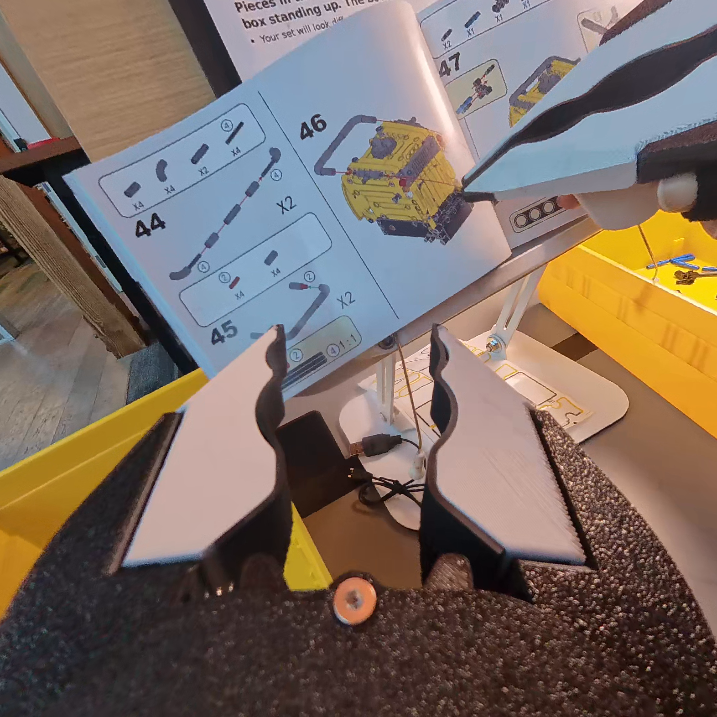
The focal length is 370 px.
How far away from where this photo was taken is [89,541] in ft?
0.21

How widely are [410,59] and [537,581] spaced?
207mm

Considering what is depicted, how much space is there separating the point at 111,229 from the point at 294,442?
0.26 metres

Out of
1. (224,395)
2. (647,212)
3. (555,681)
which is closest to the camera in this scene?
(555,681)

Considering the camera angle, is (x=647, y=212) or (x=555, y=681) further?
(x=647, y=212)

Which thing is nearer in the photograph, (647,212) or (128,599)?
(128,599)

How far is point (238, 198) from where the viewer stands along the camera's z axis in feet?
0.54

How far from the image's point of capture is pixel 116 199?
0.16 meters

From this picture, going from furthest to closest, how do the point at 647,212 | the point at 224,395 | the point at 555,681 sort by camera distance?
the point at 647,212, the point at 224,395, the point at 555,681

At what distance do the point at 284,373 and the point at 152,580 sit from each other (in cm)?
8.0

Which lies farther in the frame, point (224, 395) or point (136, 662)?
point (224, 395)

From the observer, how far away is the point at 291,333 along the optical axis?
6.67 inches

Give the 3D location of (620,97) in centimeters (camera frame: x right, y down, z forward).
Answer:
(9.8, -9.8, 14.0)

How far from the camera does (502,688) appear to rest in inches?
1.68

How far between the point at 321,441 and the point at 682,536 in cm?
27.9

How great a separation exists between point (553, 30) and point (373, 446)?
0.965 ft

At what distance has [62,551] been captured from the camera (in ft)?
0.20

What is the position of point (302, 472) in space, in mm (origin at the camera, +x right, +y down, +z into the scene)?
(-53, 107, 340)

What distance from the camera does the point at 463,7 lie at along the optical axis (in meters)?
0.19

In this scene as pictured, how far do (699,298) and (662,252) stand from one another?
0.09 metres

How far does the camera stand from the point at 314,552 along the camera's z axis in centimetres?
17.0

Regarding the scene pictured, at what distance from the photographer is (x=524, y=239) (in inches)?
8.16

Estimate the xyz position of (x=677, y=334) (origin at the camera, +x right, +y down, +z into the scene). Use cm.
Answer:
(22.7, -1.6, 25.8)
